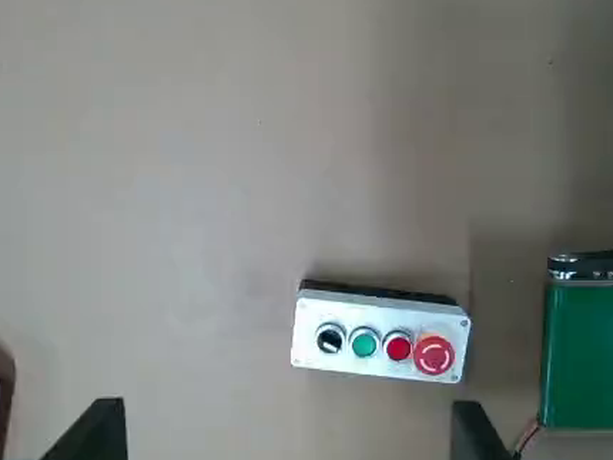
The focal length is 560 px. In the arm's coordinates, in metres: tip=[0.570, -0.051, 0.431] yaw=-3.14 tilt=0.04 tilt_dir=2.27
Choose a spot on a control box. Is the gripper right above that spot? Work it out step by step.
Control box: at (379, 336)
Where the gripper would land: (310, 214)
Gap right in the image ≈ 0.067 m
Gap up in the image ≈ -0.111 m
Image right, in the arm's axes = (cos(yaw), sin(yaw)) = (cos(-3.14), sin(-3.14)) = (-1.000, -0.002)
Image up, in the arm's axes = (-sin(yaw), cos(yaw)) = (0.002, -1.000)
Move = gap right × image right + gap up × image up = 0.067 × (-1.000, -0.002) + (-0.111) × (0.002, -1.000) = (-0.067, 0.111) m
New position = tip + move = (0.570, -0.051) + (-0.067, 0.111) = (0.503, 0.060) m
Distance to move = √((-0.067)² + 0.111²) = 0.130 m
Lined up (within 0.02 m)? 0.130 ≥ 0.02, so no
